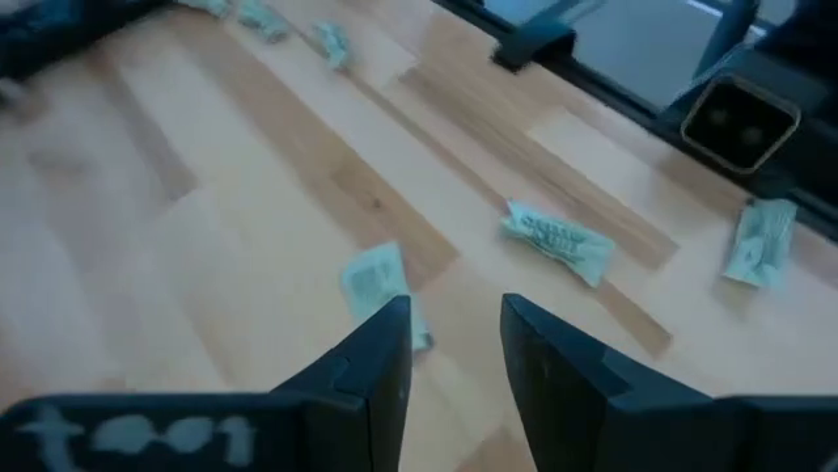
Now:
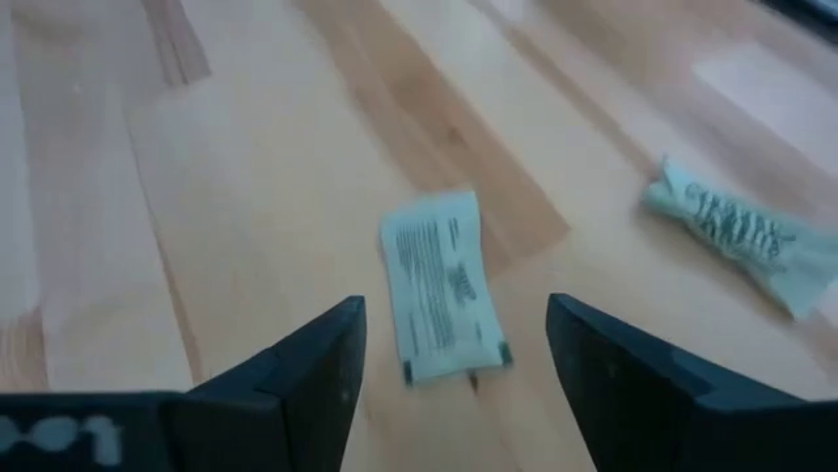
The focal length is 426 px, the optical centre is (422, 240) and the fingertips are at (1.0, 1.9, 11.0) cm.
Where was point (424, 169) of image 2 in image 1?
[362, 231]
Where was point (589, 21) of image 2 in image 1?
[458, 108]
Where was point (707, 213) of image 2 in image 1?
[533, 231]
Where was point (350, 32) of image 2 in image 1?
[294, 138]
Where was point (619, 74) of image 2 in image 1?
[481, 144]
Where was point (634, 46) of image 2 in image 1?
[488, 123]
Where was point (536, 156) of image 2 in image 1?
[432, 210]
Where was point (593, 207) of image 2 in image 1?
[472, 239]
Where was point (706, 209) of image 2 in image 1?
[532, 229]
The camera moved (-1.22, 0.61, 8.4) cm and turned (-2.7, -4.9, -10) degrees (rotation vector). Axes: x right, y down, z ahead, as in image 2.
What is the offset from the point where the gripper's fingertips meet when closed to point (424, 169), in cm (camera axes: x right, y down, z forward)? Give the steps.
Same point in image 1: (362, 231)
Lens distortion: small
With the camera's turn undone = (362, 231) rotated by (2.7, 4.9, 10) degrees = (403, 204)
Shift in y = 204 - 169 = 35 px
Pixels from centre = 204 - 240 = -36 px
Depth = (focal length · move down - pixels from centre · move ahead) / shift = (426 · 0.61 - (-36) · 8.4) / 35 = (259.86 - (-302.4)) / 35 = 562.26 / 35 = 16.1 cm
Right of the camera = (x - centre x) · depth / focal length = (424 - 422) · 16.1 / 426 = 0.1 cm
Down from the camera = (y - centre y) · depth / focal length = (169 - 240) · 16.1 / 426 = -2.7 cm
Offset = (right, down, depth) - fingertips = (0.1, -2.7, 16.1) - (1.0, 1.9, 11.0) = (-0.9, -4.6, 5.1) cm
Is that point where the fingertips would close? no
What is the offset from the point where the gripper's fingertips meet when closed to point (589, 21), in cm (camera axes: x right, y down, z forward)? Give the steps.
Same point in image 1: (458, 108)
Lens distortion: small
With the camera's turn undone = (458, 108) rotated by (2.7, 4.9, 10) degrees = (521, 96)
Shift in y = 96 - 21 = 75 px
Pixels from centre = 96 - 240 = -144 px
Depth = (focal length · move down - pixels from centre · move ahead) / shift = (426 · 0.61 - (-144) · 8.4) / 75 = (259.86 - (-1209.6)) / 75 = 1469.46 / 75 = 19.6 cm
Right of the camera ≈ 7.8 cm
Down from the camera ≈ -10.2 cm
Offset = (right, down, depth) - fingertips = (7.8, -10.2, 19.6) - (1.0, 1.9, 11.0) = (6.8, -12.1, 8.6) cm
Is that point where the fingertips would close? no
